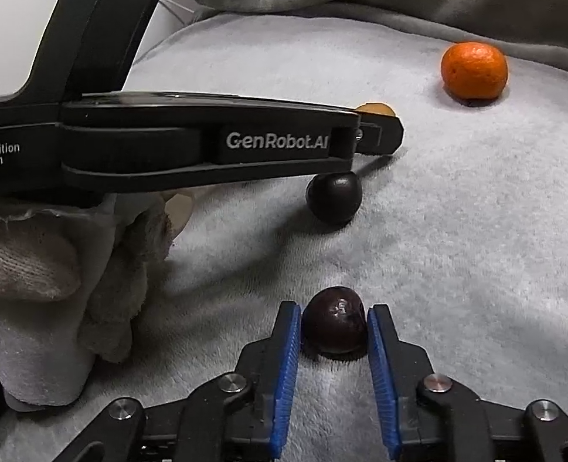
| the point at (531, 49) depth estimate | 19 centimeters. |
| line length the point at (95, 313) to the point at (349, 211) | 11 centimeters. |
| viewer distance to the point at (349, 211) | 15 centimeters. |
| the point at (100, 265) camera distance | 11 centimeters. |
